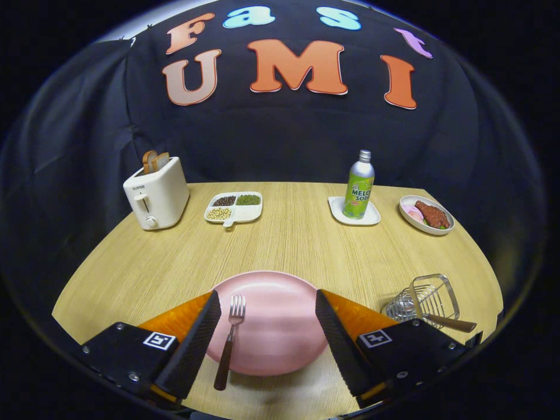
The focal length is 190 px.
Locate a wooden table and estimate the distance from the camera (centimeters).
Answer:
(292,245), 40.9 centimeters

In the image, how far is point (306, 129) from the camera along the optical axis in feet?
2.174

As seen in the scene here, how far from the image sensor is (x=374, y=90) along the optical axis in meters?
0.518

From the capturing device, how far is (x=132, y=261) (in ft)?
1.104

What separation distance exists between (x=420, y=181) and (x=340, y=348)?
0.951 meters

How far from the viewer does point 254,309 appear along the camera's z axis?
0.848 ft

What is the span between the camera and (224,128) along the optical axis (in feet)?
2.263

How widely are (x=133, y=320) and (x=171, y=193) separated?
0.358 meters

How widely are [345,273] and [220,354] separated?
271mm

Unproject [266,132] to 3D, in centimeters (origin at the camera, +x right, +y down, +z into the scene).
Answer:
(-4.7, -34.8, 68.6)

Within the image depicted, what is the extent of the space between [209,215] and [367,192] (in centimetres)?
41.1

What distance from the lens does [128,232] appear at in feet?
1.416

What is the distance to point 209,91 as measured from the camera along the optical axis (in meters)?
0.589

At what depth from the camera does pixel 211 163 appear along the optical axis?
31.18 inches

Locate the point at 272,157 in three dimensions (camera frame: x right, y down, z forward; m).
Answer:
(-0.030, -0.246, 0.748)

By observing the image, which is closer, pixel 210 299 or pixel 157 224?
pixel 210 299

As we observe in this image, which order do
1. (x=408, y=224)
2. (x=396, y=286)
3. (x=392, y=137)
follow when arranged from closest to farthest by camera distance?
(x=396, y=286), (x=408, y=224), (x=392, y=137)

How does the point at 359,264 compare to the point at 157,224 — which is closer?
the point at 359,264
